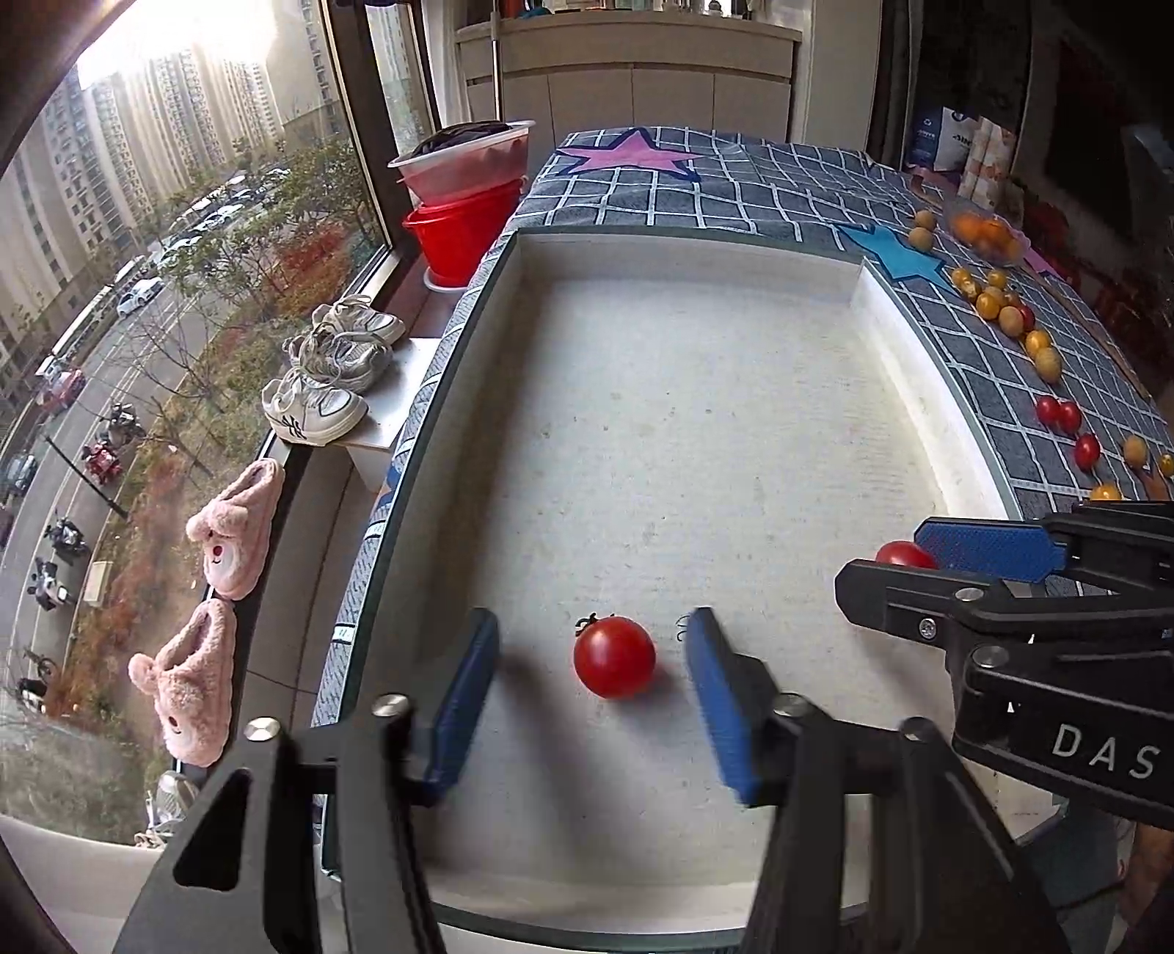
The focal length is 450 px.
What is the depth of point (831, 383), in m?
0.189
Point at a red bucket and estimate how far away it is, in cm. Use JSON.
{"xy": [454, 233], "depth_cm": 95.8}
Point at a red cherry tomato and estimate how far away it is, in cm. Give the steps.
Pixel: (613, 647)
Edge pixels: (573, 654), (654, 659)
Span in pixels = √((654 - 573)² + (659 - 654)²) = 81 px
Real span ≈ 2.1 cm
Depth = focal length · real span / span in pixels = 450 · 2.1 / 81 = 11.7 cm
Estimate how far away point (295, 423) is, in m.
0.649
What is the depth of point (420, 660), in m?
0.128
